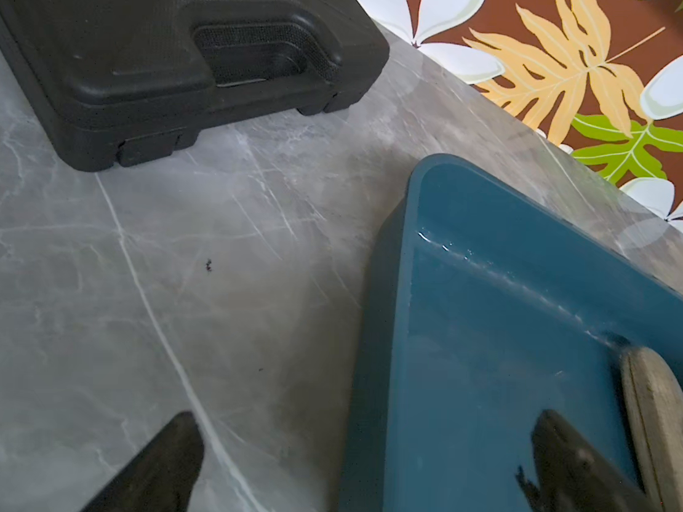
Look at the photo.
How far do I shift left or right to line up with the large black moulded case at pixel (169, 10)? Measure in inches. 4.1 left
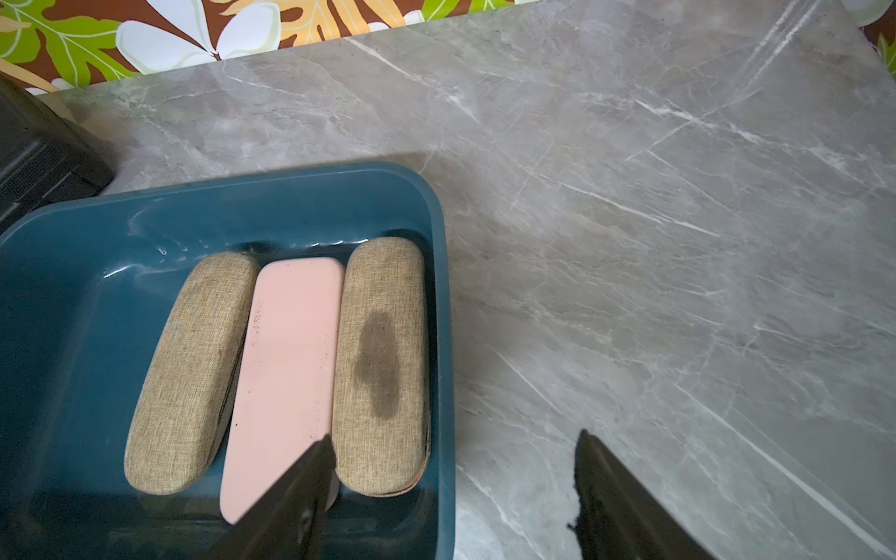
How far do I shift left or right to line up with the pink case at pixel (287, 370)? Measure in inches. 4.3 left
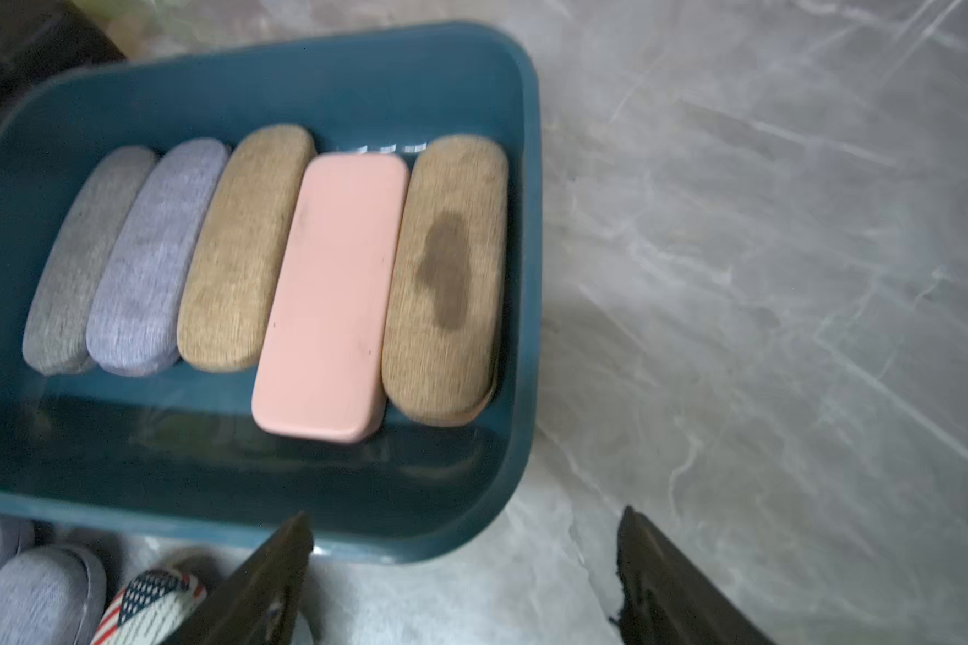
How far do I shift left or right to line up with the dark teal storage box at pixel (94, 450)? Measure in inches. 9.2 left
